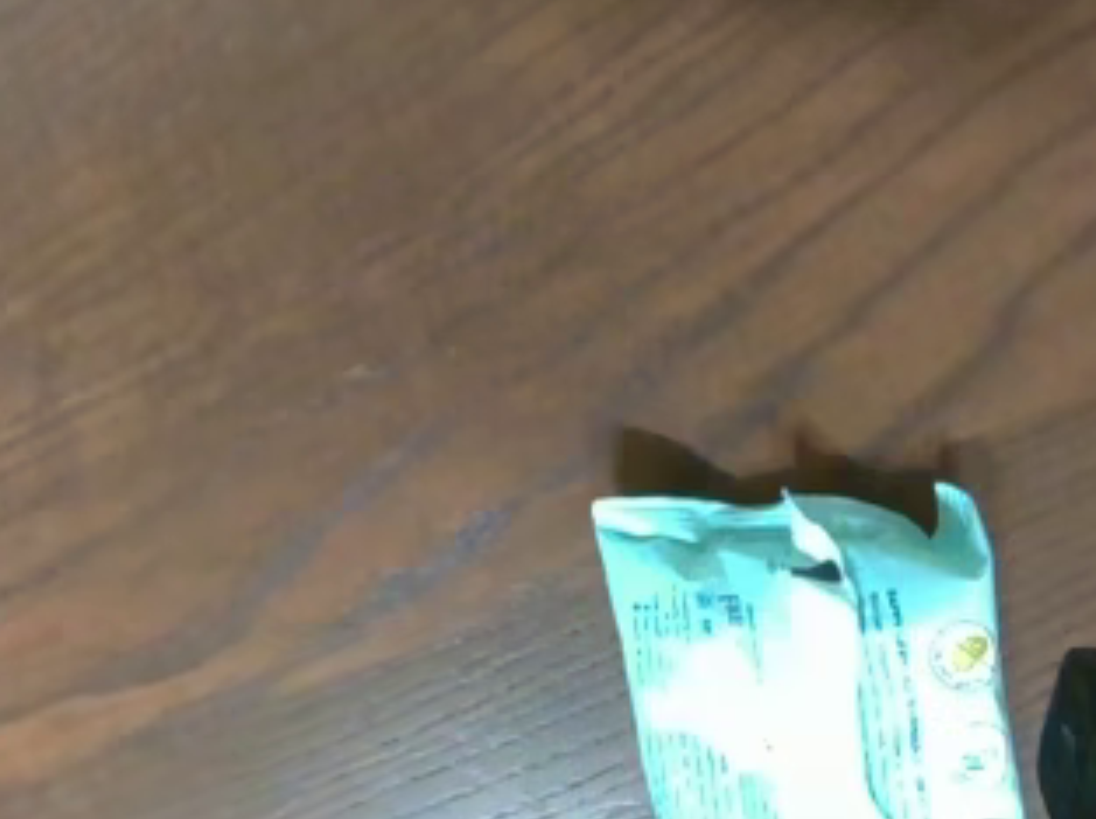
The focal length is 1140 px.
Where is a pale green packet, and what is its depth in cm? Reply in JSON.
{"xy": [810, 624], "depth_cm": 21.8}
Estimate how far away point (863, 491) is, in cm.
24.0
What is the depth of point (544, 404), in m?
0.259
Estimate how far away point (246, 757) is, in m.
0.276
